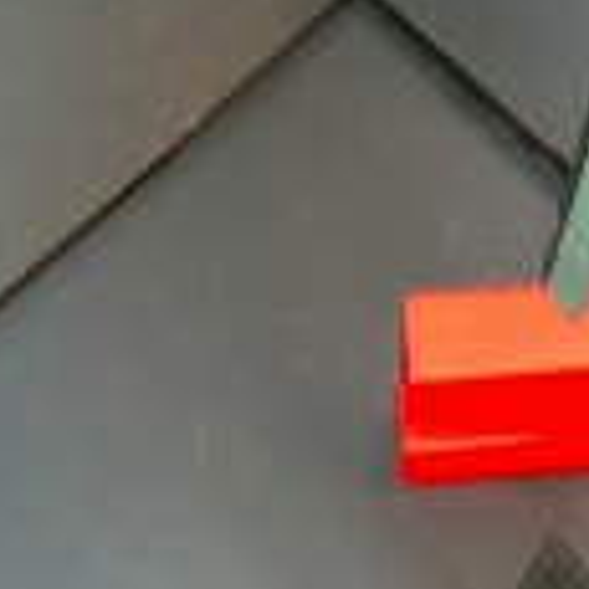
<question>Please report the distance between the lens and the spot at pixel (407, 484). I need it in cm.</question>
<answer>Approximately 29.5 cm.</answer>
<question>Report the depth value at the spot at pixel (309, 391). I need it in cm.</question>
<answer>Its depth is about 31.7 cm.</answer>
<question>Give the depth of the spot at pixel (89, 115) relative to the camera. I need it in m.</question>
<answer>It's about 0.342 m away.</answer>
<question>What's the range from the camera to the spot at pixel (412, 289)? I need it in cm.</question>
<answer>The camera is 33.3 cm from the spot at pixel (412, 289).</answer>
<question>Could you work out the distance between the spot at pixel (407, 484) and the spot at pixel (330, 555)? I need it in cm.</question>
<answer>Close to 3.4 cm.</answer>
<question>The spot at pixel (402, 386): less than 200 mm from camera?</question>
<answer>Nope.</answer>
